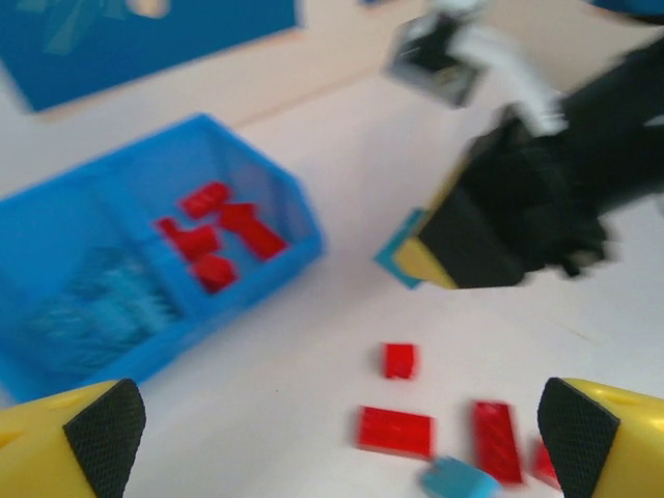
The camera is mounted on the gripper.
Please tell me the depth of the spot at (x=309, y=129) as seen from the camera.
Approximately 0.689m.
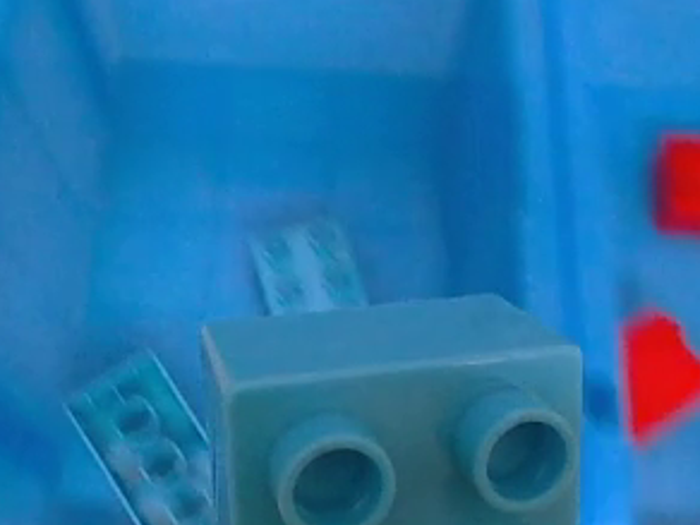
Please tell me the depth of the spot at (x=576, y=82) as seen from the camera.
Approximately 0.242m.
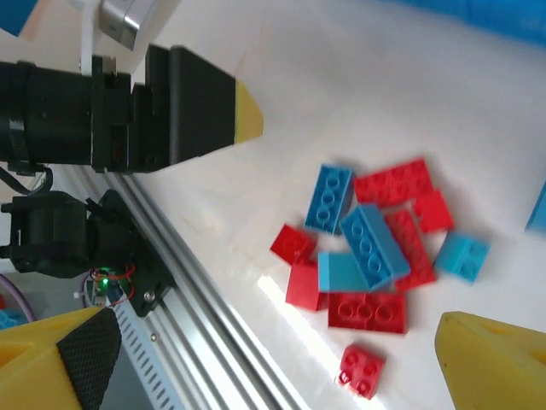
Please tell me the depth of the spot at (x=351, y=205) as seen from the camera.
Approximately 0.322m.
